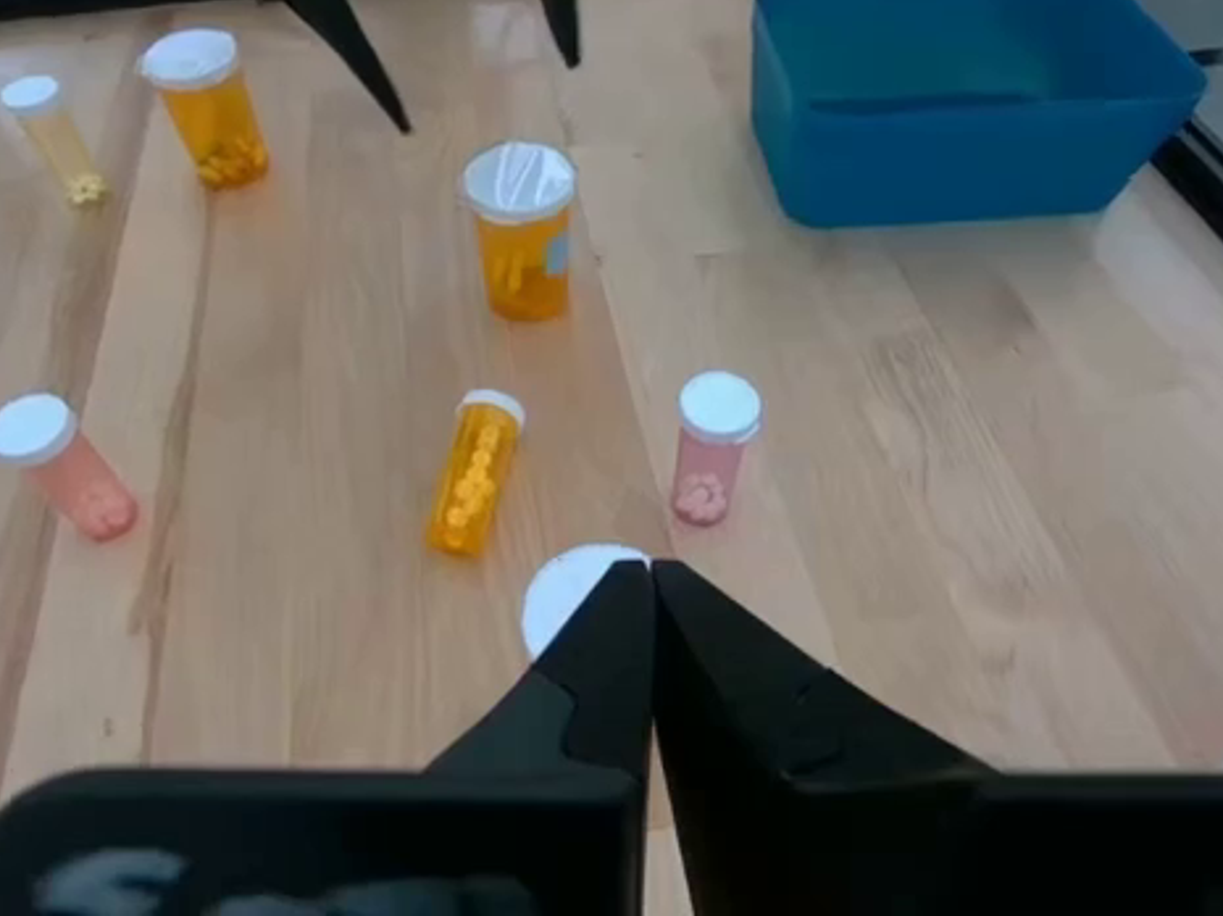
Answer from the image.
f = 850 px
### Judging by the image, how wide do you think the cap at column 519, row 175 is?
Options: 0.4 centimeters | 2.1 centimeters | 4.6 centimeters | 1.0 centimeters
4.6 centimeters

### Who's farther from the camera here, the cap at column 519, row 175 or the small pale bottle at column 35, row 438?
Options: the cap | the small pale bottle
the cap

